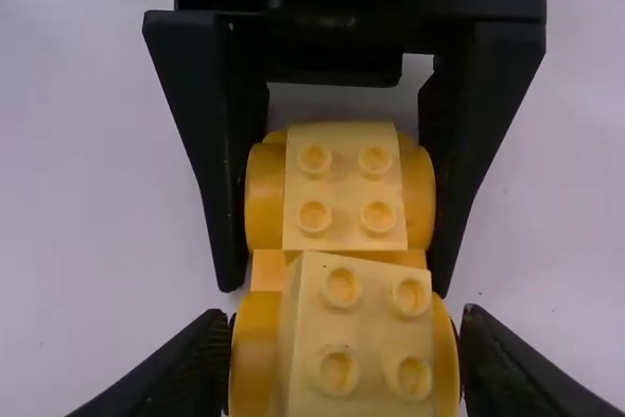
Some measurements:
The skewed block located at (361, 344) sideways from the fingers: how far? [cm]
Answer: right: 0.4
